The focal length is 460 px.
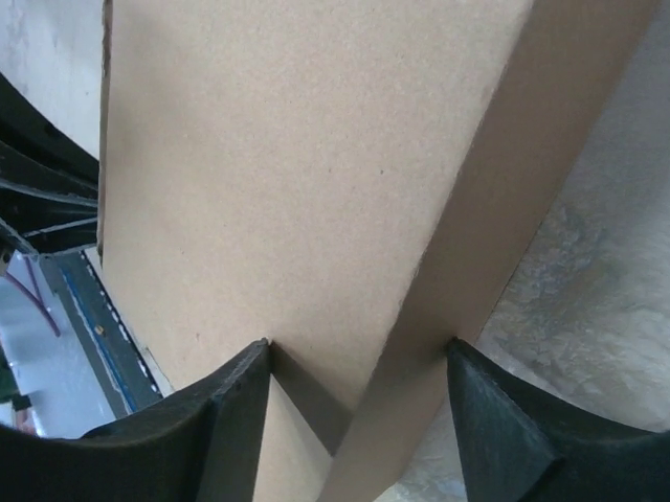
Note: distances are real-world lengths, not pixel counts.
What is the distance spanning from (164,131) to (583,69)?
15.0 cm

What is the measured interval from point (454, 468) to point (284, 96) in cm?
15.2

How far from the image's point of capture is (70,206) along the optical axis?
0.26 meters

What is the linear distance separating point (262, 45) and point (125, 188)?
112mm

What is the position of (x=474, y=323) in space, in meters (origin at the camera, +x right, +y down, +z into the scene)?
(0.047, 0.024, 0.149)

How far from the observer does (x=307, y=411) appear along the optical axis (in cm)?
14.2

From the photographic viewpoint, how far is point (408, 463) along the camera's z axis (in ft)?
0.63

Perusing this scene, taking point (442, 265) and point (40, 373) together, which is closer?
point (442, 265)

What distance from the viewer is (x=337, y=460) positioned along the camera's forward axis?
0.460ft

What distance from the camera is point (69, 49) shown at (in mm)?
435

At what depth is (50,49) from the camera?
47.5 centimetres

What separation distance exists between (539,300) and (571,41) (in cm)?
7.8

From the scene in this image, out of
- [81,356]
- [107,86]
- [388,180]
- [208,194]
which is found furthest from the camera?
[81,356]

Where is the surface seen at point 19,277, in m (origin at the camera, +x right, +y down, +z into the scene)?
(-0.485, 0.041, 0.727)

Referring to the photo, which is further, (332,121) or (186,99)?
(186,99)

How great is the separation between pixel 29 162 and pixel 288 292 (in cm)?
16.7

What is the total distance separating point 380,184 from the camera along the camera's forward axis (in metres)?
0.11

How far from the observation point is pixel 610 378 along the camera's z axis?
0.13 metres

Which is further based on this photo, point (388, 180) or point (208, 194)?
point (208, 194)

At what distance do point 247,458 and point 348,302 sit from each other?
4.8 cm

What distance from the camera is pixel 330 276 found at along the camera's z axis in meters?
0.13

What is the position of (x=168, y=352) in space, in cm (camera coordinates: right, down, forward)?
(-7.3, 4.5, 20.5)

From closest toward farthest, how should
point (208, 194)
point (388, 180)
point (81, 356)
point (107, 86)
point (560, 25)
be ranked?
point (560, 25)
point (388, 180)
point (208, 194)
point (107, 86)
point (81, 356)
